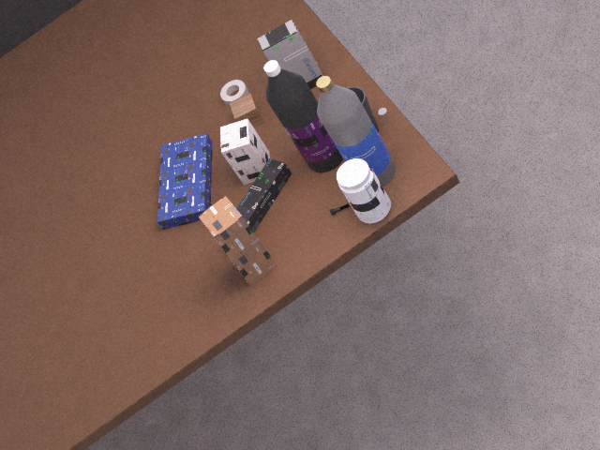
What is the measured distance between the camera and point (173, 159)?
12.119 feet

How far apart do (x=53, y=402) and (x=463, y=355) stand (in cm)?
125.1

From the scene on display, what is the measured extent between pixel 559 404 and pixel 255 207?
1.067m

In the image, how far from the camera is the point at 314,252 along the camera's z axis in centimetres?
343.6

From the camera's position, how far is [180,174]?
366.0cm

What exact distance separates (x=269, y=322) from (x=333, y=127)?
1384 millimetres

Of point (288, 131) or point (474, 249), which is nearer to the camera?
point (288, 131)

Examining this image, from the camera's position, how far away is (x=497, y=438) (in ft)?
13.549

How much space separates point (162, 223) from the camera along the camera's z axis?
3611 millimetres

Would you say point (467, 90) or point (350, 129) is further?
point (467, 90)

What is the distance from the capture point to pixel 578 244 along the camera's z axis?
4362 millimetres

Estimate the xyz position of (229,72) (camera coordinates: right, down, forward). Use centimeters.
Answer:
(-16.3, -35.1, 383.0)

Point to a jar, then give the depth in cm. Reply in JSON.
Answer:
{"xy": [363, 190], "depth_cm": 333.0}

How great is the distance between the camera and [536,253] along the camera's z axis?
173.05 inches

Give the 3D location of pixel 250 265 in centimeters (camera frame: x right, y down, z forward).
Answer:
(-10.1, 8.4, 341.4)

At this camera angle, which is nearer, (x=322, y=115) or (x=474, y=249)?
(x=322, y=115)

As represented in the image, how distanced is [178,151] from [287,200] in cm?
31.1

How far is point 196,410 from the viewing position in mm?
4527
